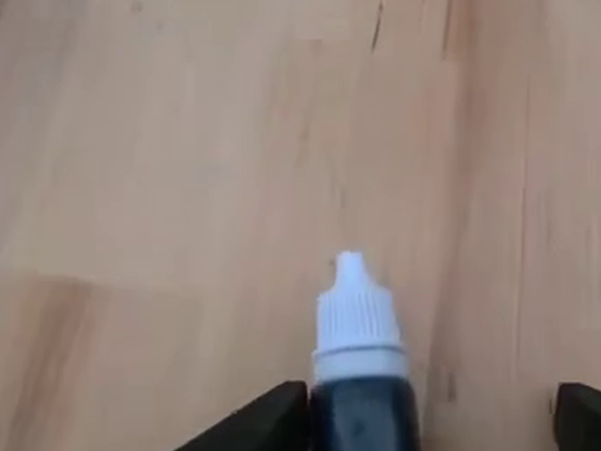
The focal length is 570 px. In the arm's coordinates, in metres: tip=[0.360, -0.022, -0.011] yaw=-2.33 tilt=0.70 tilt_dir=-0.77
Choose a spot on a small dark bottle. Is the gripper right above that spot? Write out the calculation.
Small dark bottle: pixel (365, 411)
Spot straight below the gripper: (435, 412)
Gap right in the picture ≈ -0.012 m
Gap up in the picture ≈ -0.003 m
Picture right, in the arm's axes = (cos(yaw), sin(yaw)) = (cos(-2.33), sin(-2.33)) = (-0.688, -0.725)
Picture up, in the arm's axes = (-sin(yaw), cos(yaw)) = (0.725, -0.688)
Move = gap right × picture right + gap up × picture up = -0.012 × (-0.688, -0.725) + (-0.003) × (0.725, -0.688) = (0.006, 0.011) m
New position = tip + move = (0.360, -0.022) + (0.006, 0.011) = (0.366, -0.011) m
Distance to move = √(0.006² + 0.011²) = 0.013 m
Lined up (within 0.02 m)? 0.013 < 0.02, so yes
